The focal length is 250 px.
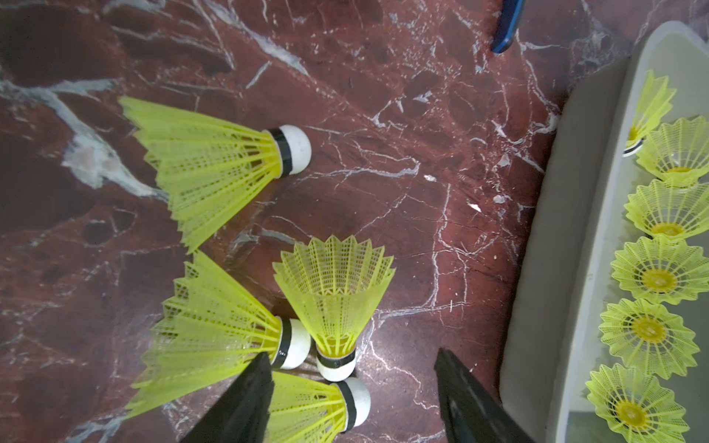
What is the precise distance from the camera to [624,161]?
0.890ft

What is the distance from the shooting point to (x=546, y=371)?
0.570ft

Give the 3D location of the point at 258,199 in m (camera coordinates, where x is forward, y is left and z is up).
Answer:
(0.152, 0.058, 0.012)

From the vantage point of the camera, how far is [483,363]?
218 millimetres

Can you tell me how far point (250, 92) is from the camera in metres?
0.149

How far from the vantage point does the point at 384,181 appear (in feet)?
0.592

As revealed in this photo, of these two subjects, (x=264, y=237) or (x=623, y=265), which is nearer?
(x=264, y=237)

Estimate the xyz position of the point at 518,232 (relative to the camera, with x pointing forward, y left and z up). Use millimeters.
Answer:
(226, -150, -10)

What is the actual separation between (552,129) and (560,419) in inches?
8.81

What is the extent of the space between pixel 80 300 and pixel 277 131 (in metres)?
0.128

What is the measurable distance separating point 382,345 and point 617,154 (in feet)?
0.672

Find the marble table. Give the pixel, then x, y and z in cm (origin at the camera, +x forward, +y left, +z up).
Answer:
[421, 115], at (18.9, -5.2, 7.5)

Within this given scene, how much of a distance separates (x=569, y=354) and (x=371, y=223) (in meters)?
0.151

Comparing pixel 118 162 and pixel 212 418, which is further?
pixel 118 162

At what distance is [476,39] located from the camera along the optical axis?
20.3cm

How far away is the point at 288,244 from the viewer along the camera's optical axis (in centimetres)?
15.9

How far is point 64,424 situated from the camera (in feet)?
0.412

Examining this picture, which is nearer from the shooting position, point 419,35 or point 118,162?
point 118,162
